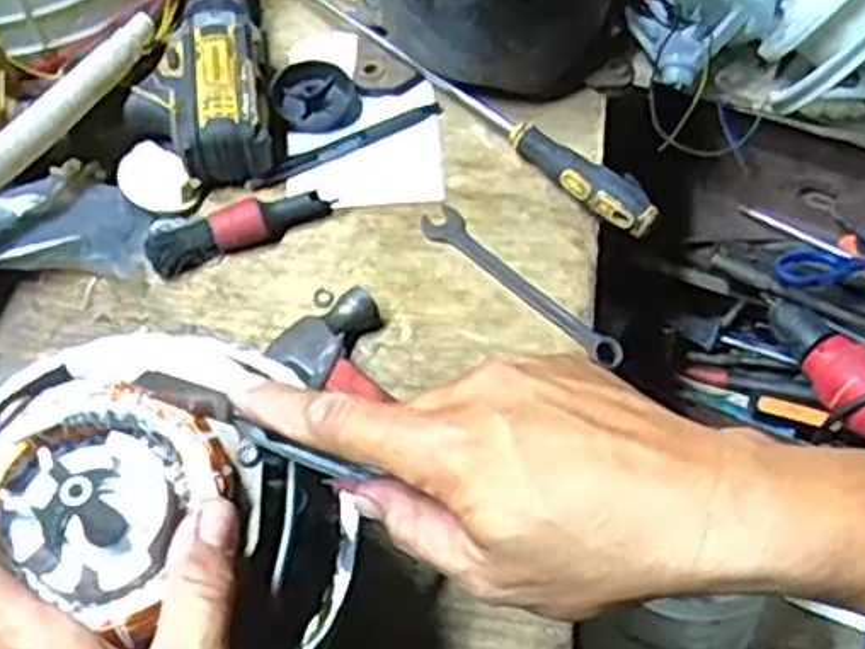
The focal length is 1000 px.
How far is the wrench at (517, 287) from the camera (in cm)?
61.4
